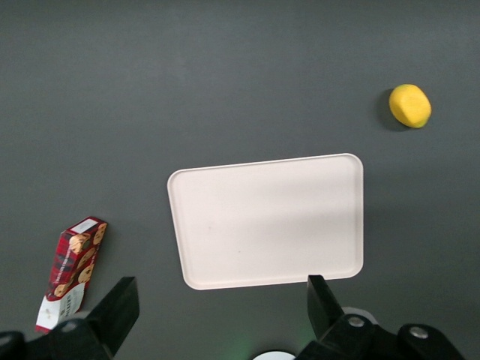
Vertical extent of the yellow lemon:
40 millimeters
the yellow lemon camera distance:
488 millimeters
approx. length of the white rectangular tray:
378 millimeters
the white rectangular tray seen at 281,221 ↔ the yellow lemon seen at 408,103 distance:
308 millimeters
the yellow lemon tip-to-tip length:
80 millimeters
